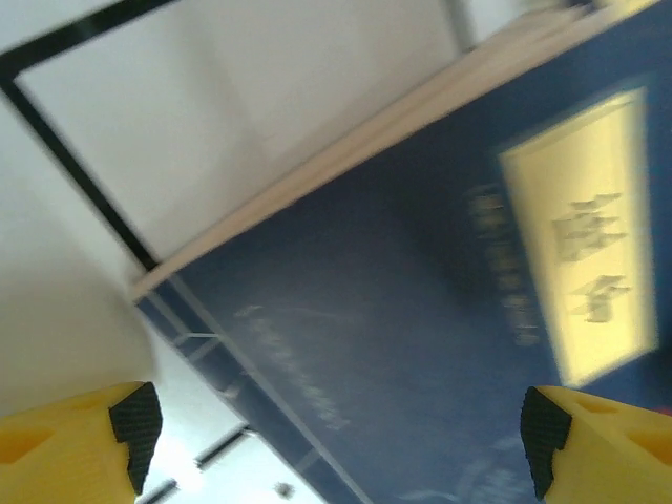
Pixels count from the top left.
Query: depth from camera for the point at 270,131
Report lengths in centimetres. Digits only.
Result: 9.7
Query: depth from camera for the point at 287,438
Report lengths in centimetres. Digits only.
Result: 11.2
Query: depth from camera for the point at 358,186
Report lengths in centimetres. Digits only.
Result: 9.1
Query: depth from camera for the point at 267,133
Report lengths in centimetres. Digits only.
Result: 9.7
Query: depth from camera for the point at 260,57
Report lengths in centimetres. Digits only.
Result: 9.2
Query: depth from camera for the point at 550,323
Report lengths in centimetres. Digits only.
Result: 12.2
